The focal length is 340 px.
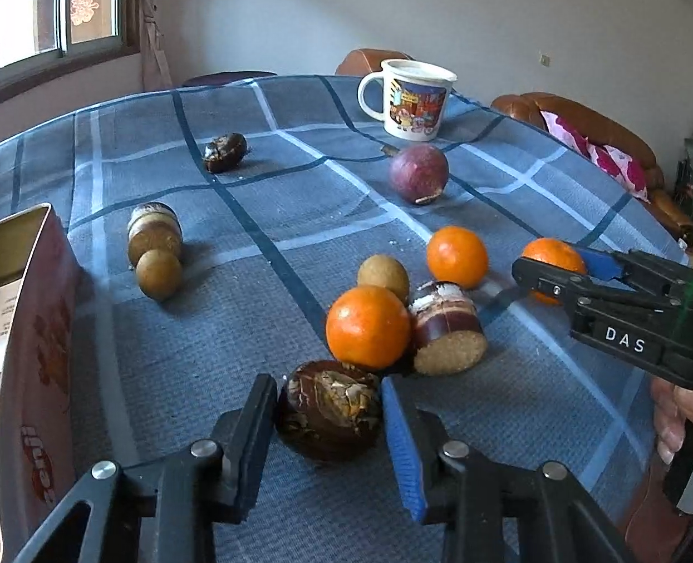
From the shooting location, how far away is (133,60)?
1.549 m

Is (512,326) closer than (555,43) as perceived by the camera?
Yes

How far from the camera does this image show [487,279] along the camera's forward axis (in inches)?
7.94

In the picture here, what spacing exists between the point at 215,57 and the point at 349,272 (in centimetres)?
259.4

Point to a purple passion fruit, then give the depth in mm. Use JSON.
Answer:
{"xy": [418, 172], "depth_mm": 246}

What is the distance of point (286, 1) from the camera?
1752 millimetres

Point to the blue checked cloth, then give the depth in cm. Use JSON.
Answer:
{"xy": [267, 267], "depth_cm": 18.8}

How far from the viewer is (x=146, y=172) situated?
263 mm

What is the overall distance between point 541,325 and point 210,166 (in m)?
0.288

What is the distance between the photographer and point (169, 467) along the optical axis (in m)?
0.063

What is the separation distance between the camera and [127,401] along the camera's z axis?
0.379 ft

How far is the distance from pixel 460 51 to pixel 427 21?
33.0 cm

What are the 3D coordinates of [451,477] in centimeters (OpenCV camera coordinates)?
(2.6, 4.7, 7.0)

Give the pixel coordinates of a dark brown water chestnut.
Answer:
[329,410]

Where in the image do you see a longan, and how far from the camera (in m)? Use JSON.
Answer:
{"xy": [160, 272], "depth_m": 0.155}

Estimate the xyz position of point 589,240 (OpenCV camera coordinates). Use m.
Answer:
(0.245, -0.044, 0.279)

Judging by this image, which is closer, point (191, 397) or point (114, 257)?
point (191, 397)

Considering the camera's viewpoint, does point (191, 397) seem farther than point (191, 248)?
No

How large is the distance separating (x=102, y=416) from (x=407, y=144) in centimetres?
40.7

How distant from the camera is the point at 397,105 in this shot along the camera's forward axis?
0.390m

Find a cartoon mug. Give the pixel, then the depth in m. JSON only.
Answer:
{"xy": [409, 97], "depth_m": 0.373}

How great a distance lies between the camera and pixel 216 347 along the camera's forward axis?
0.143 metres
